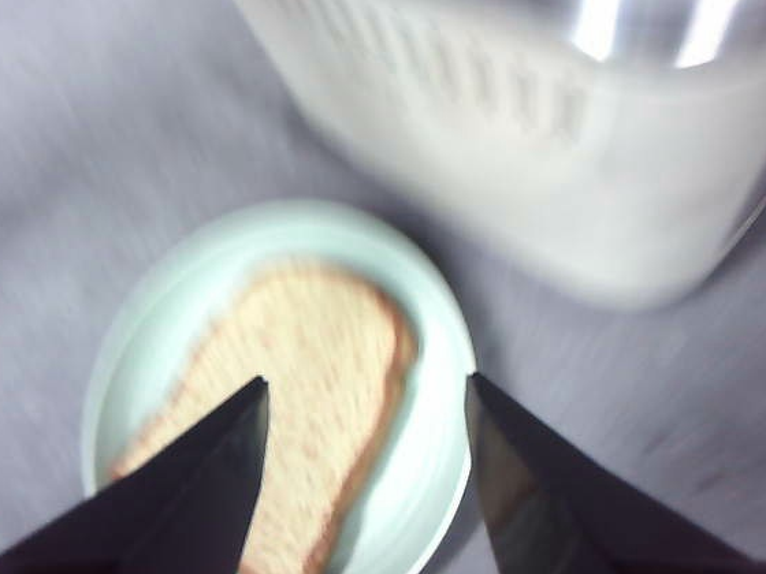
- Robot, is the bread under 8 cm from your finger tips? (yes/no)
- No
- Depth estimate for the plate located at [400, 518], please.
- Approx. 28.1 cm
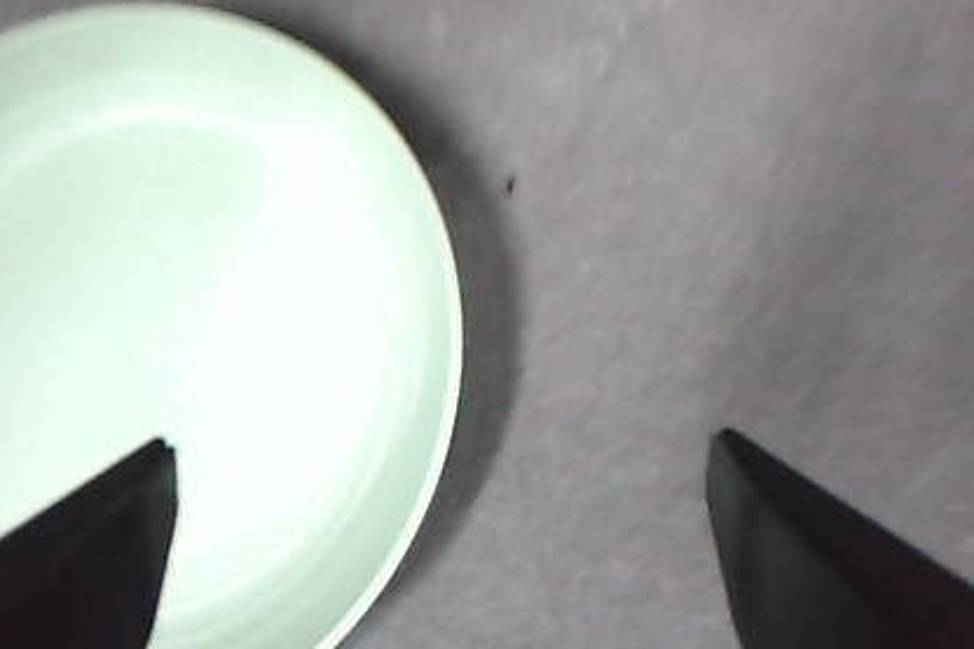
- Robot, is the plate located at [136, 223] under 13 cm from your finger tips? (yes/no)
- No
